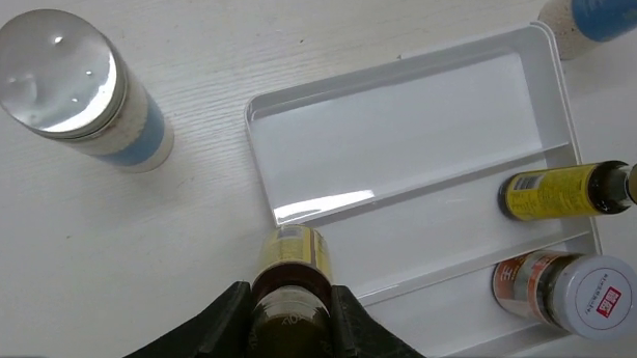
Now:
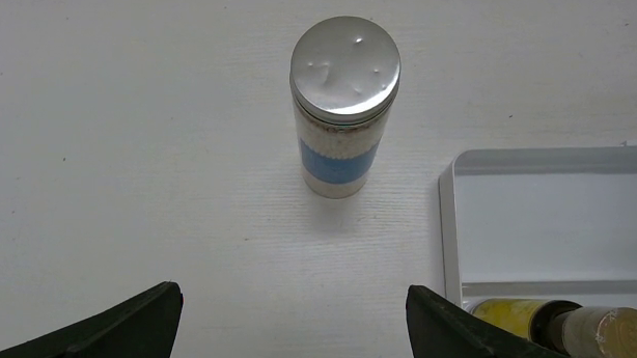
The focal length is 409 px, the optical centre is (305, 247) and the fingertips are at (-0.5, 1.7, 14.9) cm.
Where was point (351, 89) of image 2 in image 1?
[67, 100]
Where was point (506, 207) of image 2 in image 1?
[312, 139]
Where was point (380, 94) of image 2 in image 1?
[101, 99]
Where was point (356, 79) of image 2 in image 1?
[70, 87]
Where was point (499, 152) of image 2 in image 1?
[288, 90]
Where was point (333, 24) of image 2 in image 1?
[24, 24]
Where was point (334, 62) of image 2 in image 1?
[39, 72]
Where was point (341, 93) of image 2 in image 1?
[57, 107]
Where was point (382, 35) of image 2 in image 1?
[83, 26]
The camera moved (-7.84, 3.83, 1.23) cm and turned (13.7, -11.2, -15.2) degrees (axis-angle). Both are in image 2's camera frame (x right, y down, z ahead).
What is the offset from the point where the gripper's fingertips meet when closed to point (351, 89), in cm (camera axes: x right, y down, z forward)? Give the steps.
Match in image 1: (67, 100)
Lens distortion: small
Corrected for the turn = (67, 100) rotated by (-13.7, 11.2, 15.2) degrees = (202, 171)
Shift in x = 202 - 351 = -149 px
Pixels from centre = 202 - 305 = -103 px
Depth = (focal length * move right - pixels from centre * move ahead) / shift = (409 * (-7.84) - (-103) * 1.23) / (-149) = (-3206.56 - (-126.69)) / (-149) = -3079.87 / (-149) = 20.7 cm
Right of the camera = (x - centre x) * depth / focal length = (351 - 305) * 20.7 / 409 = 2.3 cm
Down from the camera = (y - centre y) * depth / focal length = (89 - 247) * 20.7 / 409 = -8.0 cm
From the fingertips = (right, down, depth) - fingertips = (2.3, -8.0, 20.7) - (-0.5, 1.7, 14.9) = (2.8, -9.7, 5.8) cm
Is that point where the fingertips would close? no
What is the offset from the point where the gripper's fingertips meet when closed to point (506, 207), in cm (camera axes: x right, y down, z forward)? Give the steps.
Match in image 1: (312, 139)
Lens distortion: small
Corrected for the turn = (312, 139) rotated by (-13.7, 11.2, 15.2) degrees = (407, 253)
Shift in x = 407 - 506 = -99 px
Pixels from centre = 407 - 305 = 102 px
Depth = (focal length * move right - pixels from centre * move ahead) / shift = (409 * (-7.84) - 102 * 1.23) / (-99) = (-3206.56 - 125.46) / (-99) = -3332.02 / (-99) = 33.7 cm
Right of the camera: about 16.7 cm
Down from the camera: about -3.4 cm
From the fingertips = (right, down, depth) - fingertips = (16.7, -3.4, 33.7) - (-0.5, 1.7, 14.9) = (17.2, -5.1, 18.8) cm
Is that point where the fingertips would close? no
